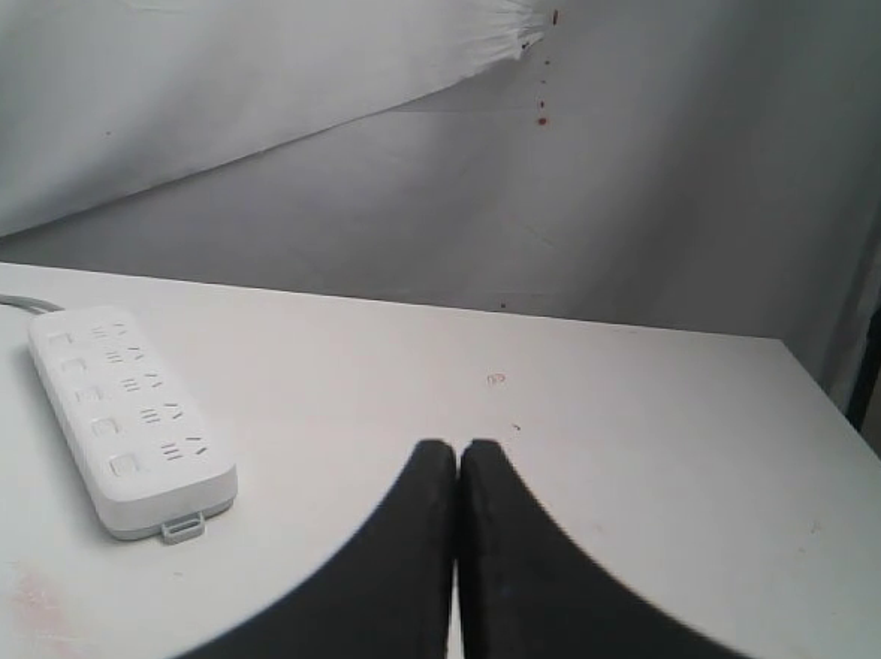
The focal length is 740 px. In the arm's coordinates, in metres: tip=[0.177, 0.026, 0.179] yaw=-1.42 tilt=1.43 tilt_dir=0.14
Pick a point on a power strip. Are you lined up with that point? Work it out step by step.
Power strip: pixel (127, 416)
Spot straight below the gripper: below the picture
Offset right in the picture ≈ -0.174 m
Offset up in the picture ≈ 0.279 m
Picture right, in the arm's axes = (cos(yaw), sin(yaw)) = (cos(-1.42), sin(-1.42)) = (0.150, -0.989)
Picture up, in the arm's axes = (-sin(yaw), cos(yaw)) = (0.989, 0.150)
Move = offset right · picture right + offset up · picture up = -0.174 · (0.150, -0.989) + 0.279 · (0.989, 0.150) = (0.250, 0.214) m
New position = tip + move = (0.177, 0.026) + (0.250, 0.214) = (0.427, 0.240) m
Distance to move = √(0.250² + 0.214²) = 0.329 m
Lined up (within 0.02 m)? 0.329 ≥ 0.02, so no
